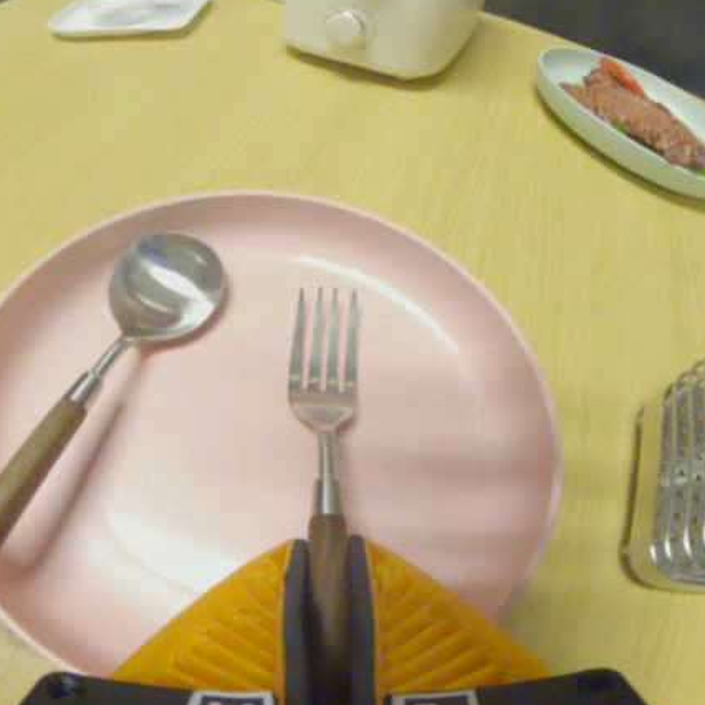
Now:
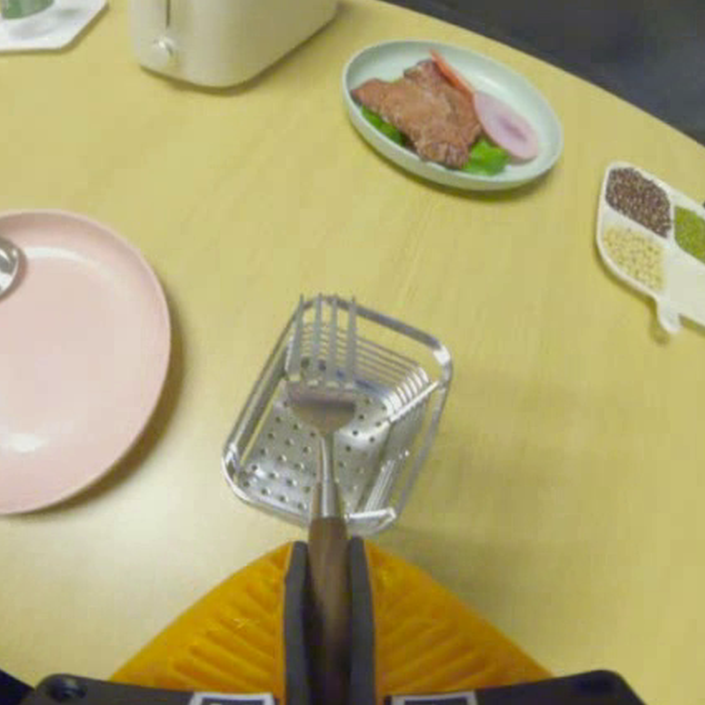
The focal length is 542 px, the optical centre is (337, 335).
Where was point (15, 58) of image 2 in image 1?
[112, 44]
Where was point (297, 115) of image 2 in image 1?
[500, 114]
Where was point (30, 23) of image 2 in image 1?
[124, 9]
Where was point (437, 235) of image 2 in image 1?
[694, 244]
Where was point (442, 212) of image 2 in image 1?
[685, 220]
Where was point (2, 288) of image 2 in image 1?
[198, 315]
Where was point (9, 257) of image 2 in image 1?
[205, 264]
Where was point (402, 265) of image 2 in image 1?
[684, 275]
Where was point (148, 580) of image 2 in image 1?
out of view
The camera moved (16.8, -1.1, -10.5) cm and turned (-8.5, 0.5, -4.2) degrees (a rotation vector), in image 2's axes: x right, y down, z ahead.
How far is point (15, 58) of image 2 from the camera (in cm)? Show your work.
Same point in image 1: (112, 44)
Lens distortion: too large to triangulate
Estimated depth ≈ 42.4 cm
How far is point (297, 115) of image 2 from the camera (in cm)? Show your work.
Same point in image 1: (500, 114)
Lens distortion: too large to triangulate
Estimated depth ≈ 43.1 cm
